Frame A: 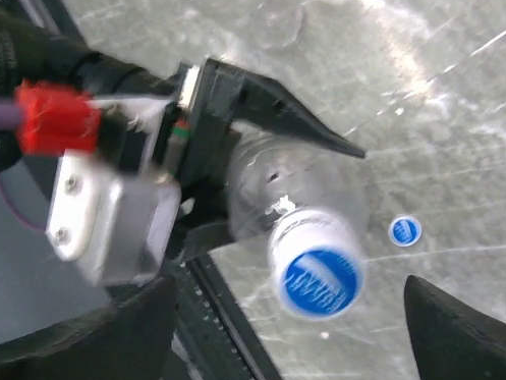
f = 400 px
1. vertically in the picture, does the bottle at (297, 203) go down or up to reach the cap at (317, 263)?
Down.
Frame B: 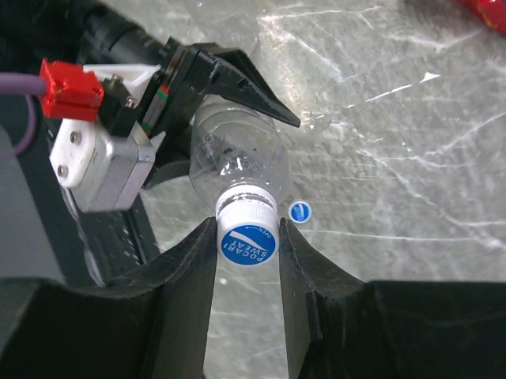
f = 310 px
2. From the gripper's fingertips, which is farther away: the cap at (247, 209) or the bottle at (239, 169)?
The bottle.
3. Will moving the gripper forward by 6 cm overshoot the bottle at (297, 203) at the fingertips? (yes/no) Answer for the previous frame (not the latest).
Yes.
